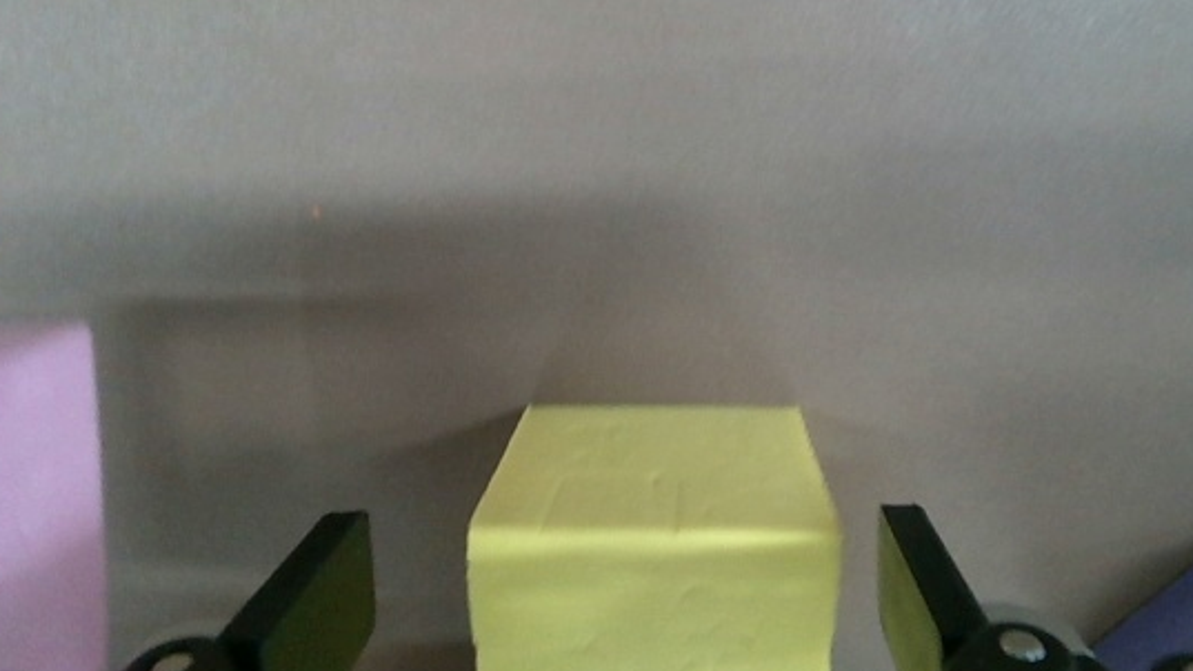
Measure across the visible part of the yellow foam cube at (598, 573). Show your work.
Physical span ~ 5.7 cm
Opposite edges: (469, 573), (838, 573)
Apparent span = 838 - 469 = 369 px
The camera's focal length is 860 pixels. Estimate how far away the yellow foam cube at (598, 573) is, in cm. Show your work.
Depth = focal length * physical span / apparent span = 860 * 5.7 / 369 = 13.3 cm
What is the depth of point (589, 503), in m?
0.14
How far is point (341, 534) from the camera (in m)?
0.14
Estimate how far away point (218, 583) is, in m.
0.20
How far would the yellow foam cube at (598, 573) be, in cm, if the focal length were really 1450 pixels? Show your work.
Depth = focal length * physical span / apparent span = 1450 * 5.7 / 369 = 22.4 cm
